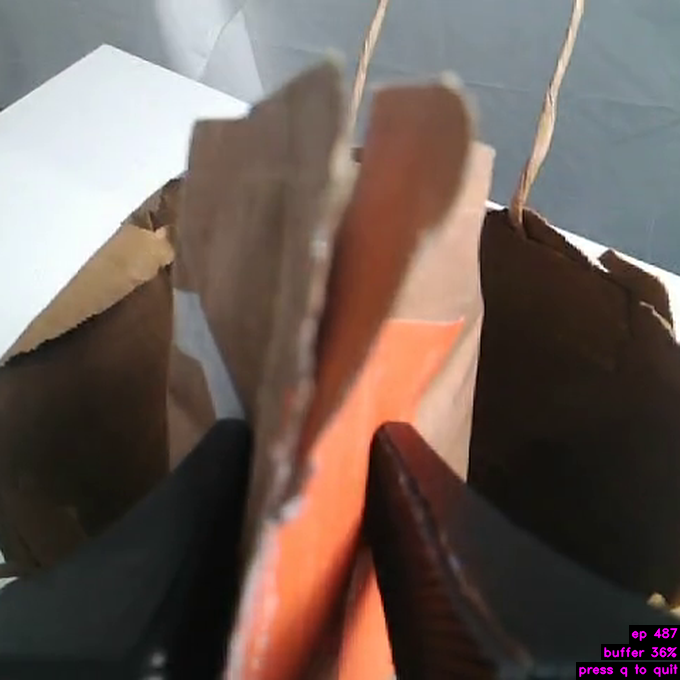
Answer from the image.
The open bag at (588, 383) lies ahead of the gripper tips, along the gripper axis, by 3.6 in.
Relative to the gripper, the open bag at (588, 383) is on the right.
